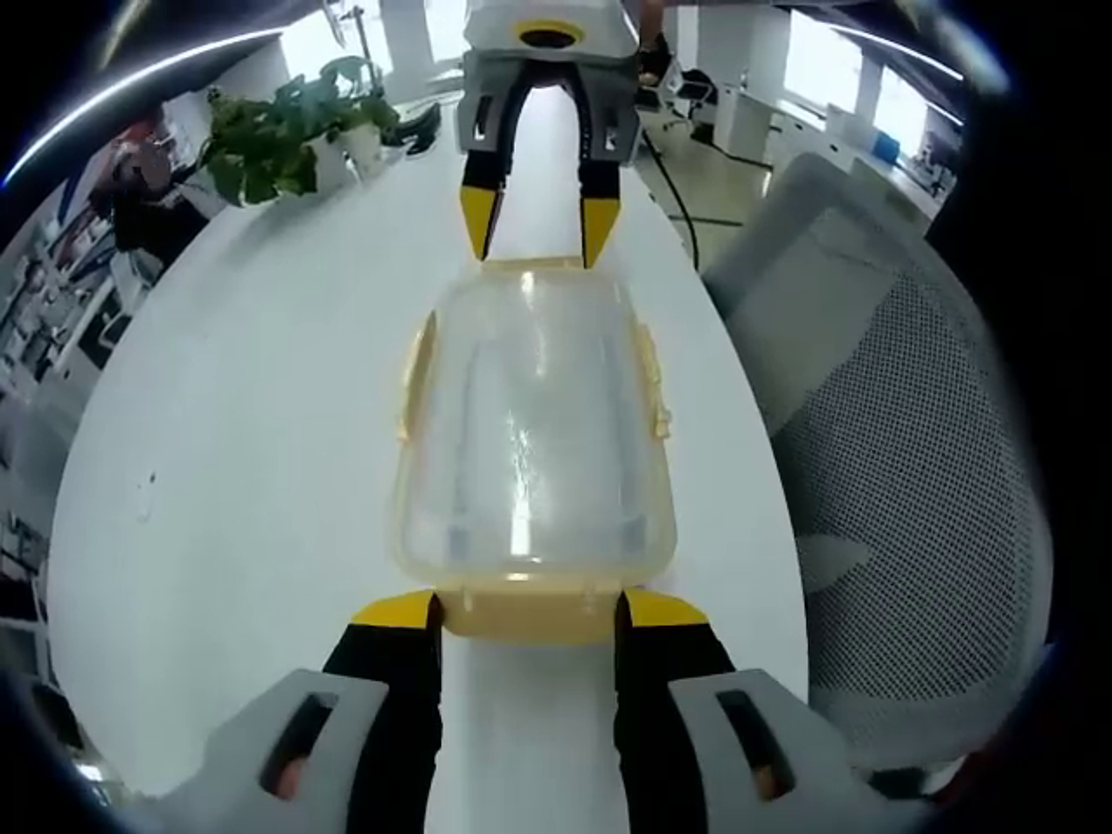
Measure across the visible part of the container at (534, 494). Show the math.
Physical span ≈ 15.3 cm
Edges: (402, 452), (664, 452)
Span in the image = 664 - 402 = 262 px
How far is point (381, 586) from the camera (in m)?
0.189
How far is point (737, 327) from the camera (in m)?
0.302
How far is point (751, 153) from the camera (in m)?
2.535
